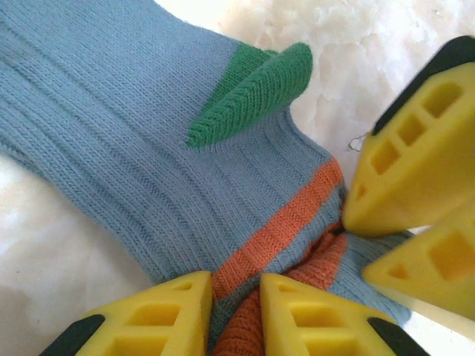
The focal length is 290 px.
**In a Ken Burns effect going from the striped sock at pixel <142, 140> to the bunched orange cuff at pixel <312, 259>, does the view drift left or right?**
Right

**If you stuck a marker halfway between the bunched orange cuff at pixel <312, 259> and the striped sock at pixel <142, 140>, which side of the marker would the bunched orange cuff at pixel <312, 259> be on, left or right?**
Right

